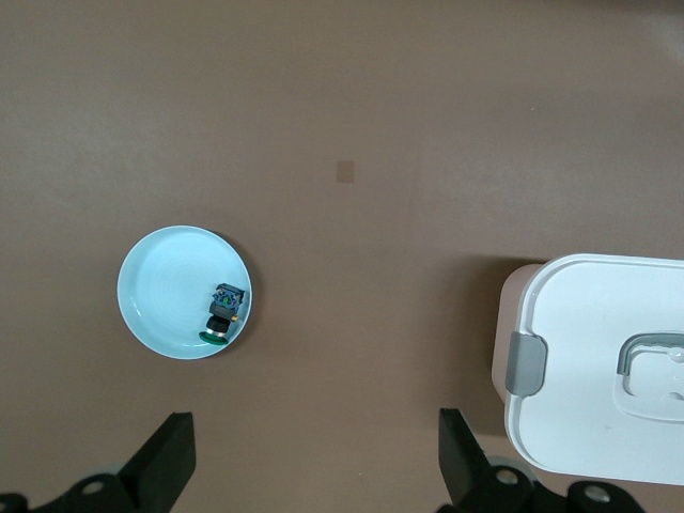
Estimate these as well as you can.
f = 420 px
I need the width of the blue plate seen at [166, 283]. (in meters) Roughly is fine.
0.19 m.

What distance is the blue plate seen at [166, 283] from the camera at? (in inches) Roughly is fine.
23 in.

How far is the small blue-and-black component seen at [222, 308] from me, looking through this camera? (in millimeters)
548 mm.

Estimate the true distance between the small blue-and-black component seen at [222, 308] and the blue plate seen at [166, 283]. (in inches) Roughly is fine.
4 in.

